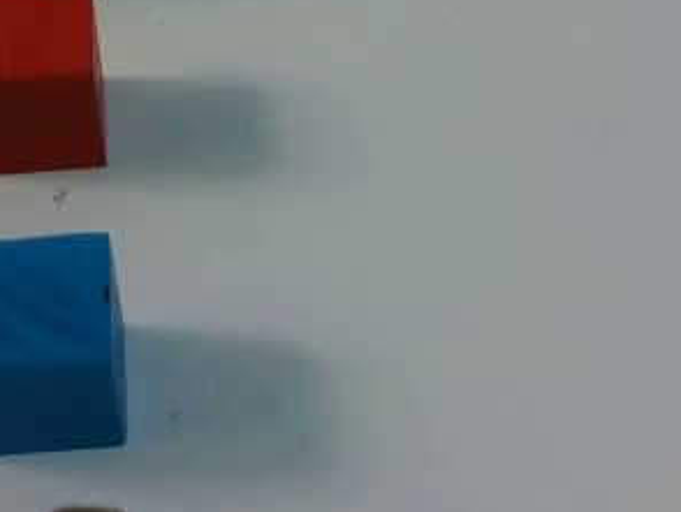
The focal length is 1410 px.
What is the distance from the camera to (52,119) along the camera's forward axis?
1.634ft

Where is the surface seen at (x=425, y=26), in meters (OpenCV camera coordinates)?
(0.034, -0.093, 0.578)

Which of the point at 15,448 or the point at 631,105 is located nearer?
the point at 15,448

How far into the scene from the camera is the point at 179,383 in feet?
1.516

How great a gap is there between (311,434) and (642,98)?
0.649 ft

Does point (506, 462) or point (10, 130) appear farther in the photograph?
point (10, 130)

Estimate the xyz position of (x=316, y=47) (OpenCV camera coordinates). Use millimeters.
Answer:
(-10, -84, 569)

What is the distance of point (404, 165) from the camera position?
528 mm

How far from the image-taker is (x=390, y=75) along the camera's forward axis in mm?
560

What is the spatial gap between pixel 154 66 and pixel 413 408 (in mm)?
189

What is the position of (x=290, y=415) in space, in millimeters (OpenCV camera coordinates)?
(-16, 52, 456)

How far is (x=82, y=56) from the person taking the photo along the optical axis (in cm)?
48.6

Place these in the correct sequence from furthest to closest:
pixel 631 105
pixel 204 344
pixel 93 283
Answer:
pixel 631 105 → pixel 204 344 → pixel 93 283

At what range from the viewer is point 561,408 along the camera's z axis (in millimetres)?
461

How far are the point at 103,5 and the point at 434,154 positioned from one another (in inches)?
6.22

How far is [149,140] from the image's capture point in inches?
21.01

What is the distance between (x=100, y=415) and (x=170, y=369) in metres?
0.043

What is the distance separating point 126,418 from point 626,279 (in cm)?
17.7

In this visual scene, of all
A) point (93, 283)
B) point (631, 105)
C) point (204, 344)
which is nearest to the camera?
point (93, 283)

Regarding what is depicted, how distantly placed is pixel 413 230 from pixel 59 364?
155mm

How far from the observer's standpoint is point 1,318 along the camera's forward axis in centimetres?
41.1

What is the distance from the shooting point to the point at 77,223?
0.506 m

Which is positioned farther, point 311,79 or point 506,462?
point 311,79
